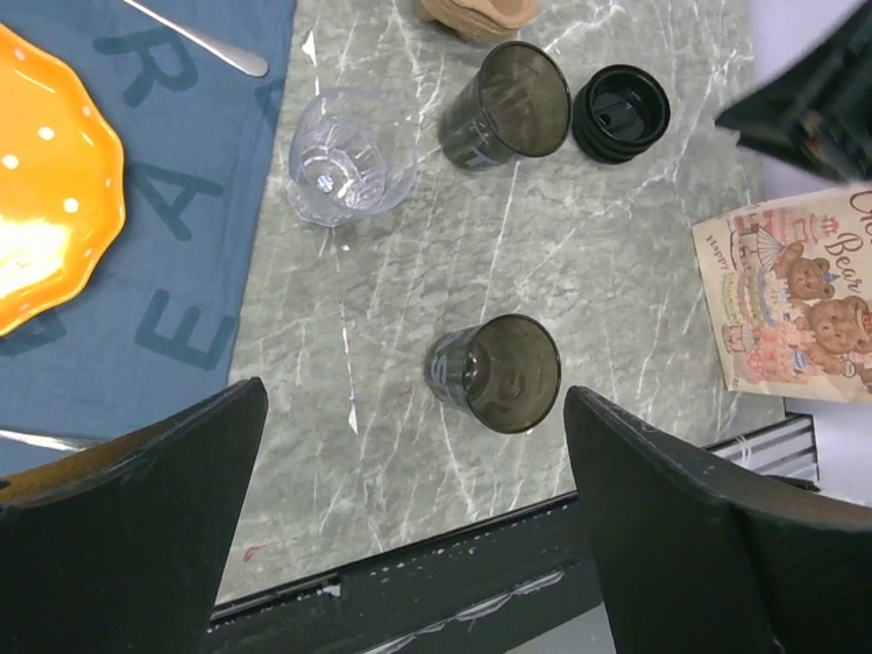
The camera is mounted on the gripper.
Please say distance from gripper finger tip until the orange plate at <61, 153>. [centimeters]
Roughly 32.6 centimeters
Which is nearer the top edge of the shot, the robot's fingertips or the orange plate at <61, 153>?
The orange plate at <61, 153>
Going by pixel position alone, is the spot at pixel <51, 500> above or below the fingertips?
Below
